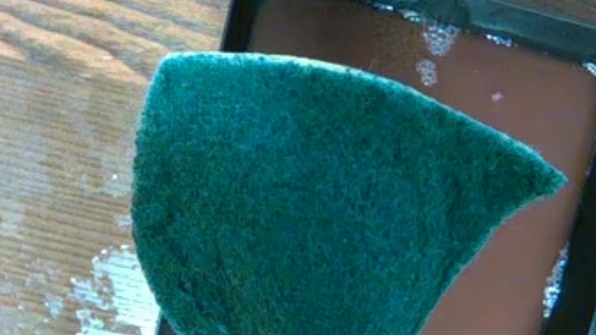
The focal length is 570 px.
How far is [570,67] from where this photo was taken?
0.895ft

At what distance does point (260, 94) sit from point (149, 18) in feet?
0.67

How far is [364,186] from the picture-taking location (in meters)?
0.09

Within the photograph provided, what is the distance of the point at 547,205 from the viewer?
0.27 meters

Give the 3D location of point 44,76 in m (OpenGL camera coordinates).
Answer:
(-0.119, 0.042, -0.279)

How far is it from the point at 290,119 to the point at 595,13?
0.25 meters

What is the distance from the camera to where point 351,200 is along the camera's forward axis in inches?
3.50

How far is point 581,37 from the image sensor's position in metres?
0.25

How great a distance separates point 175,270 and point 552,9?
25.5 centimetres

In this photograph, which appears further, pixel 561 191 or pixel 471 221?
pixel 561 191

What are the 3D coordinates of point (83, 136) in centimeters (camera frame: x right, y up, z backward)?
(-10.2, 1.4, -27.9)

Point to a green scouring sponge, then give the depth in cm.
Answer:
[316, 247], 8.7 cm

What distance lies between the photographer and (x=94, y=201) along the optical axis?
27.9 centimetres

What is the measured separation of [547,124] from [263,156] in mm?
222

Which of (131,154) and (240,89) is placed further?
(131,154)

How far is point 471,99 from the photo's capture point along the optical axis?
273mm

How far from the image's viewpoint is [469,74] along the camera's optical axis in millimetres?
273
